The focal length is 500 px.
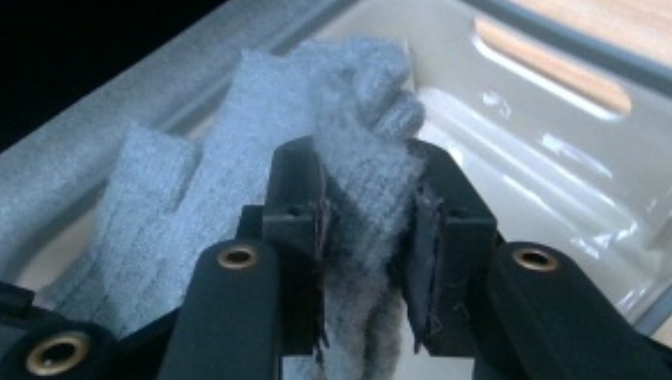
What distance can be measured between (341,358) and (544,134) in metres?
0.206

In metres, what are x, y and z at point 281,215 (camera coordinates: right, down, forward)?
(-0.008, 0.004, 0.075)

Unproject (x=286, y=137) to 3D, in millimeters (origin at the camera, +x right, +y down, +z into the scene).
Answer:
(-13, -14, 132)

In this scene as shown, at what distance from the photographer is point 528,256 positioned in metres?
0.075

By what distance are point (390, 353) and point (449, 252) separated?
31 mm

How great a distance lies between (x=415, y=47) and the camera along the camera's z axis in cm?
29.0

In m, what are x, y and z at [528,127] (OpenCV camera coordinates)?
(0.101, -0.033, 0.269)

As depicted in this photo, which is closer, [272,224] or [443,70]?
[272,224]

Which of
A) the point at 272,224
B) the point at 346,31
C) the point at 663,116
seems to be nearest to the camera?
the point at 272,224

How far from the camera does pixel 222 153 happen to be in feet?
0.469

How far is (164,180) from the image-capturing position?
0.154m

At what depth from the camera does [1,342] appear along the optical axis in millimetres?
95

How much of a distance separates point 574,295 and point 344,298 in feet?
0.134

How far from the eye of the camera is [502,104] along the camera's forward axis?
273mm

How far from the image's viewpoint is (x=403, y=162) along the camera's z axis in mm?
94

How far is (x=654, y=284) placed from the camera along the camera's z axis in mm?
232

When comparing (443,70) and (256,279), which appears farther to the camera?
(443,70)

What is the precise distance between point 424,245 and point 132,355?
4.7 cm

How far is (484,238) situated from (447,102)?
242 millimetres

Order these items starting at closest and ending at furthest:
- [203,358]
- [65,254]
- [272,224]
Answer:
[203,358] → [272,224] → [65,254]

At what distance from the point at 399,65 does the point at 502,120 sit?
180 mm

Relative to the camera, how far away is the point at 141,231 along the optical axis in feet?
0.489

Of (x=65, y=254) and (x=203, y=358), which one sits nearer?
(x=203, y=358)
